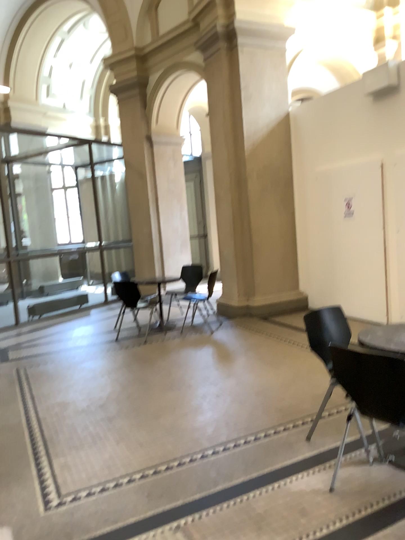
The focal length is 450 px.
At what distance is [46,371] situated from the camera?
4.80 metres

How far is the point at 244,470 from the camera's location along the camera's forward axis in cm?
264

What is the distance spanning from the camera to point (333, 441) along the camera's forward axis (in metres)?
2.86

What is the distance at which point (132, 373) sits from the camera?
179 inches

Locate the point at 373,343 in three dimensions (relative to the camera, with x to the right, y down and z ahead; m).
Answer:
(0.97, 0.43, 2.56)

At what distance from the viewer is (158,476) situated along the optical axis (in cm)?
266

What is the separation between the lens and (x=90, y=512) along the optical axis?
237 cm

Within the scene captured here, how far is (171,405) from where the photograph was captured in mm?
3684

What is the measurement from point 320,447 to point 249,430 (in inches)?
20.8

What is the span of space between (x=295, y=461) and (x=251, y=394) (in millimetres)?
1108

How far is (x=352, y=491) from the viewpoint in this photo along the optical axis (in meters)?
2.35

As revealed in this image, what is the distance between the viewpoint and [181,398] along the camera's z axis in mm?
3799

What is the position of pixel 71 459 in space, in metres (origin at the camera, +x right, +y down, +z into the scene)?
(-0.85, 1.24, 2.91)

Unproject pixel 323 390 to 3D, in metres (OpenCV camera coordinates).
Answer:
(1.00, 1.02, 3.76)

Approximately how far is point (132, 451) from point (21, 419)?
3.90ft
